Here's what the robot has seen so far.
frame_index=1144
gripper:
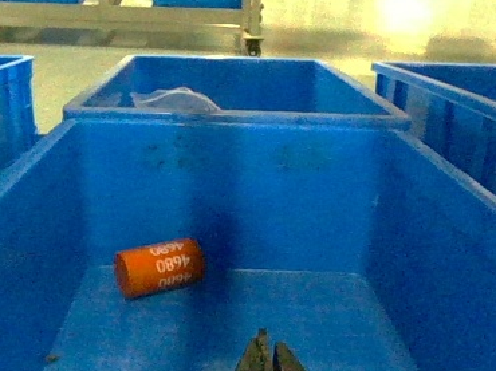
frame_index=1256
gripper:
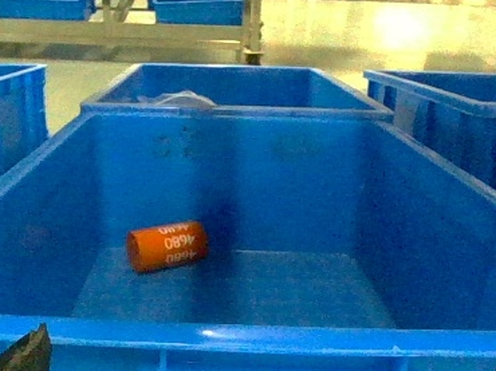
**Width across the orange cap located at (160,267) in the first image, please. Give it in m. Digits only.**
0.045

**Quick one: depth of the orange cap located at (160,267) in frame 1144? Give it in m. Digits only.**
0.513

